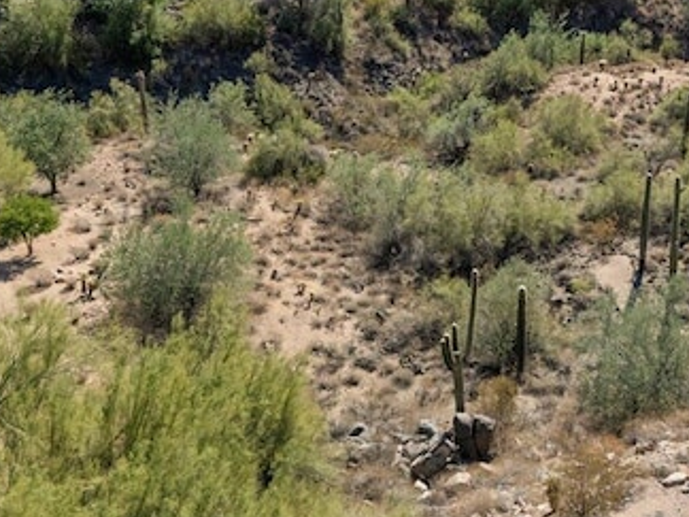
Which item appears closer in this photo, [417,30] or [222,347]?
[222,347]

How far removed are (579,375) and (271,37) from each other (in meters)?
29.3

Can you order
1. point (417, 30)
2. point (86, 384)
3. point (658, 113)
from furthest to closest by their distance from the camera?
1. point (417, 30)
2. point (658, 113)
3. point (86, 384)

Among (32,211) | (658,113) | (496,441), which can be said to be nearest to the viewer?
(496,441)

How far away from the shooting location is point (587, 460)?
1775cm

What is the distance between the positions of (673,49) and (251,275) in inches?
1261

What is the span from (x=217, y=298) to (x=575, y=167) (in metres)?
16.1

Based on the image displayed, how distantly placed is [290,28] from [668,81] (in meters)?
18.4

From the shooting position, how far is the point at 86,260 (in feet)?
95.5

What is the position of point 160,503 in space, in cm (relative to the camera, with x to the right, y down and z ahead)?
(-237, 317, 1324)

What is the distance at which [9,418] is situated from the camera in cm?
1390

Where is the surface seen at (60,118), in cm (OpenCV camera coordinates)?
(-951, -478, 3349)

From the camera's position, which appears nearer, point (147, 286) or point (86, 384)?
point (86, 384)

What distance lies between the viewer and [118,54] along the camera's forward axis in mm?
44185

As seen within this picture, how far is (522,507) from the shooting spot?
17.2 meters

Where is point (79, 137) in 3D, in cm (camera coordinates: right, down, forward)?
(-899, -419, 3395)

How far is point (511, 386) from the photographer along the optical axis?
849 inches

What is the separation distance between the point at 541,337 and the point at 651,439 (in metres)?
5.09

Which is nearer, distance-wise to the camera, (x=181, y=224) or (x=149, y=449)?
(x=149, y=449)

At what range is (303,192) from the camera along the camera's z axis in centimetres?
3440

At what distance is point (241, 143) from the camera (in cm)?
3893

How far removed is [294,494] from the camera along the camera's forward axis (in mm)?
15856

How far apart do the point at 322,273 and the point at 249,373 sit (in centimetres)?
1196
